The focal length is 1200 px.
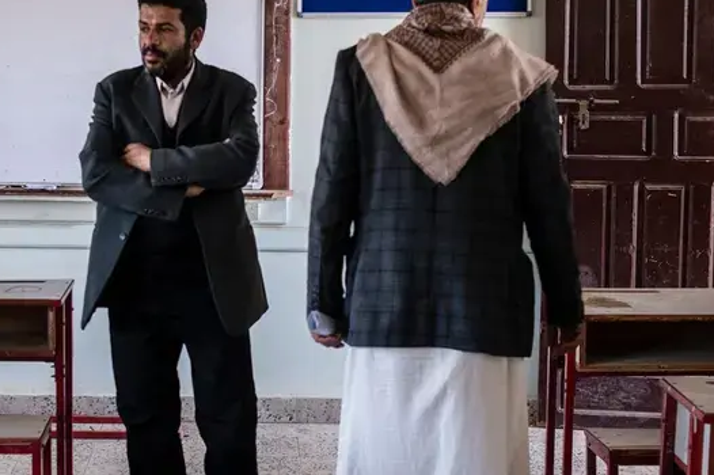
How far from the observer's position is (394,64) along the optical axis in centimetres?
240

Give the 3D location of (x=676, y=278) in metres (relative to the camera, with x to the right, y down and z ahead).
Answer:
(1.19, 0.16, 4.63)

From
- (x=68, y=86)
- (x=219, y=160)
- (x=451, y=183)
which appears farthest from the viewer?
(x=68, y=86)

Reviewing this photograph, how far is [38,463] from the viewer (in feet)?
9.86

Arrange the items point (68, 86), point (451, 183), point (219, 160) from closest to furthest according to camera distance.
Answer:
point (451, 183), point (219, 160), point (68, 86)

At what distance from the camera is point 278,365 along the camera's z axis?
15.2ft

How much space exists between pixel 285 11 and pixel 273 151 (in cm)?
52

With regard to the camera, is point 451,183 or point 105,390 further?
point 105,390

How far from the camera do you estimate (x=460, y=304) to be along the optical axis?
236 cm

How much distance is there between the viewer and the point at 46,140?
4426 millimetres

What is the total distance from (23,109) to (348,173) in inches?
92.3

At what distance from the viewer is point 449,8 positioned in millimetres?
2389

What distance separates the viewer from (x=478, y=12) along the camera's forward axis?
8.00ft

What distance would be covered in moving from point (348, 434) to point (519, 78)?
0.80 m

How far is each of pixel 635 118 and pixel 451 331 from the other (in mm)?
2436

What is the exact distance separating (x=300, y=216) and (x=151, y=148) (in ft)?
5.32

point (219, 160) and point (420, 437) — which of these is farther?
point (219, 160)

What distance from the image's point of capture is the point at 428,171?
2.36 m

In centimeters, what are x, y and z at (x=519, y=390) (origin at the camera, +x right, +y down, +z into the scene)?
(32, 30, 243)

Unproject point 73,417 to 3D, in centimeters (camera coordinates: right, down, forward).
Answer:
(-102, 65, 425)

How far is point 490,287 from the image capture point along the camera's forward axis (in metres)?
2.36

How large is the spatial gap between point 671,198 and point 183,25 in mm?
2318

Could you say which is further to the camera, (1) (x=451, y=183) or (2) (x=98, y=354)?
(2) (x=98, y=354)
